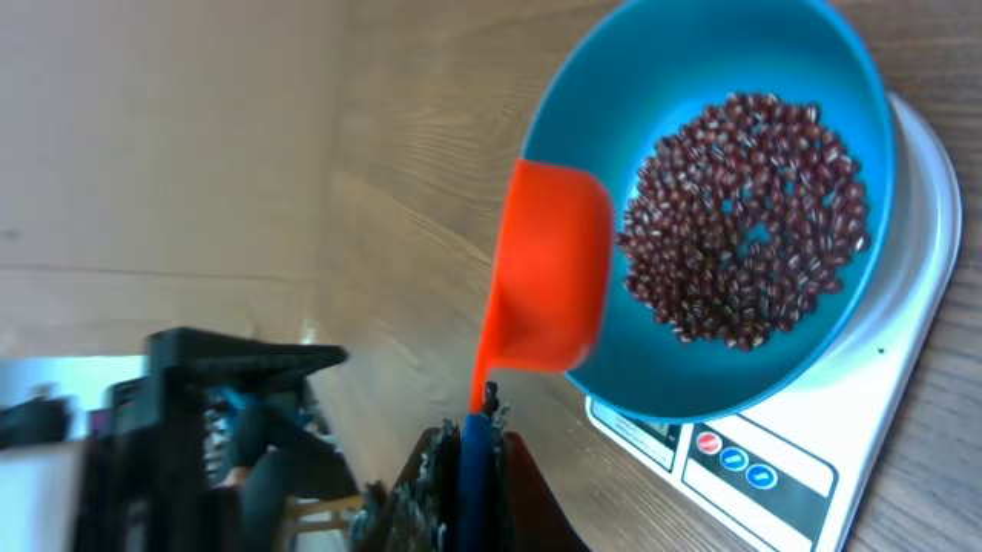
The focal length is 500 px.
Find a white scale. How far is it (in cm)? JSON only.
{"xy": [769, 465], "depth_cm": 22.9}
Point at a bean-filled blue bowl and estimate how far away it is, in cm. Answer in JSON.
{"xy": [677, 52], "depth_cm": 22.3}
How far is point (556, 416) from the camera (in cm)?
38.1
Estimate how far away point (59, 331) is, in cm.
77.3
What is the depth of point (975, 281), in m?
0.188
